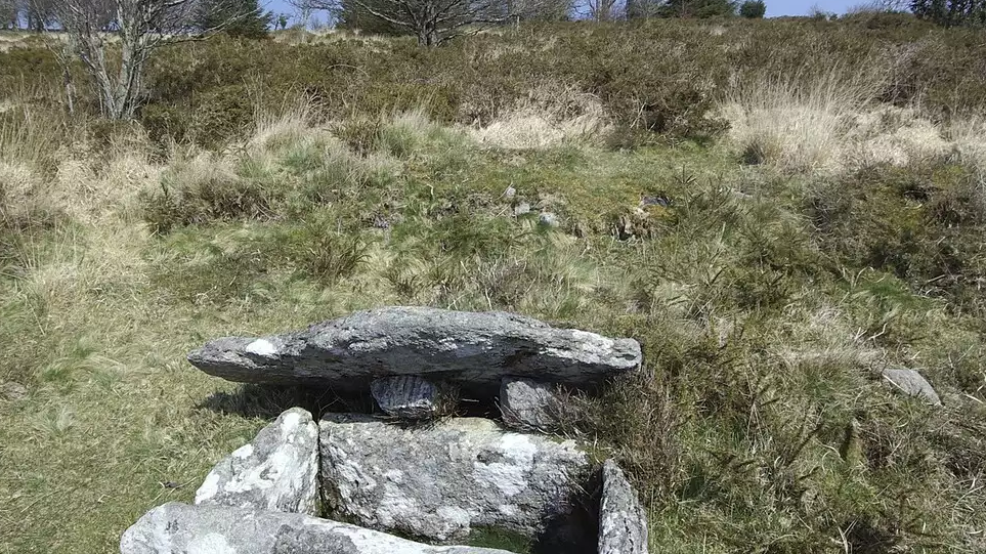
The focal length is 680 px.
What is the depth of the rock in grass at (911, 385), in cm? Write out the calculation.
Opposite edges: (882, 374), (939, 397)
True size ~ 34.7 cm
Size in pixels = sqrt((939 - 882)**2 + (397 - 374)**2) = 61 px
Distance from the camera = focal length * true size / size in pixels = 680 * 34.7 / 61 = 386.8 cm
